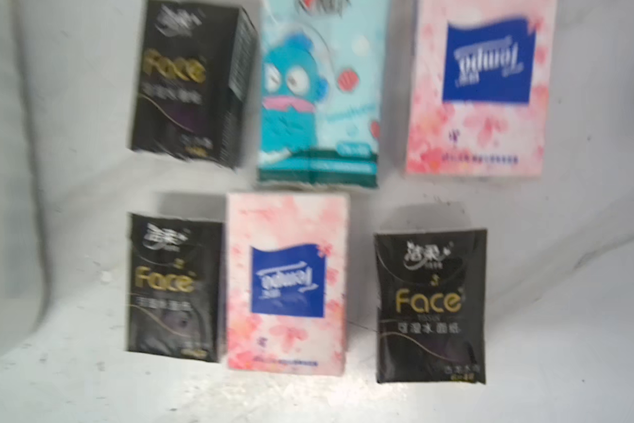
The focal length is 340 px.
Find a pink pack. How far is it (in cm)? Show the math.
Pixel: (486, 5)
Edges: (415, 62), (549, 72)
Size in the image = √((549 − 415)² + (72 − 62)²) = 134 px
Real size ≈ 5.0 cm
Depth = focal length × real size ÷ size in the image = 340 × 5.0 ÷ 134 = 12.7 cm
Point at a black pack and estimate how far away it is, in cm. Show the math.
Pixel: (429, 265)
Edges: (430, 232), (430, 381)
Size in the image = 381 − 232 = 149 px
Real size ≈ 5.9 cm
Depth = focal length × real size ÷ size in the image = 340 × 5.9 ÷ 149 = 13.5 cm
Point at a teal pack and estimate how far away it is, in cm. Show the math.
Pixel: (324, 23)
Edges: (261, 80), (381, 87)
Size in the image = √((381 − 261)² + (87 − 80)²) = 120 px
Real size ≈ 4.7 cm
Depth = focal length × real size ÷ size in the image = 340 × 4.7 ÷ 120 = 13.3 cm
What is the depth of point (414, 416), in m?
0.173
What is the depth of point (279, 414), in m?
0.181
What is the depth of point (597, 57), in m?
0.150
